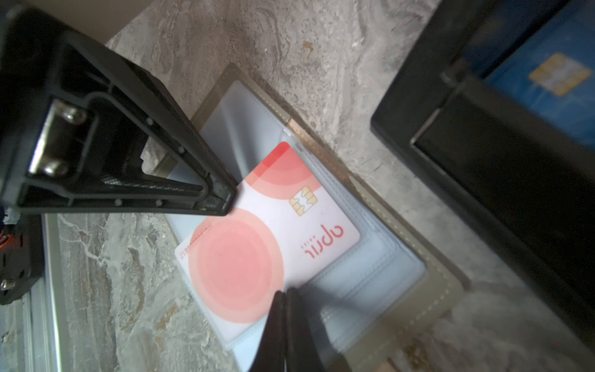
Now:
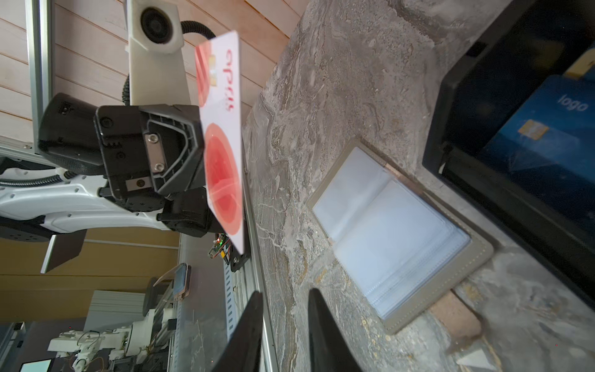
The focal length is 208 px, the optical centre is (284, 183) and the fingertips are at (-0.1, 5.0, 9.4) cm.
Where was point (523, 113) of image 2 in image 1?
[545, 42]
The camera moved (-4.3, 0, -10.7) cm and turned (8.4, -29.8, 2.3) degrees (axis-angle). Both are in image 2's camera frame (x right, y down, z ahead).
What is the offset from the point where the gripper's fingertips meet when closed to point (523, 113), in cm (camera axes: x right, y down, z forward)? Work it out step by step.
Same point in image 1: (545, 42)
Lens distortion: small
Corrected for the turn = (545, 42) rotated by (-8.4, 29.8, -2.3) degrees = (1250, -204)
Shift in x = 1250 − 523 = 727 px
Pixels from centre = 1250 − 284 = 966 px
Depth = (focal length × move right − pixels from centre × move ahead) ÷ shift = (208 × (-4.3) − 966 × (-10.7)) ÷ 727 = (-894.4 − (-10336.2)) ÷ 727 = 9441.8 ÷ 727 = 13.0 cm
Right of the camera ≈ 15.0 cm
Down from the camera ≈ -4.0 cm
Offset = (right, down, depth) − fingertips = (15.0, -4.0, 13.0) − (-0.1, 5.0, 9.4) = (15.1, -9.0, 3.6) cm
Is that point where the fingertips would close? no
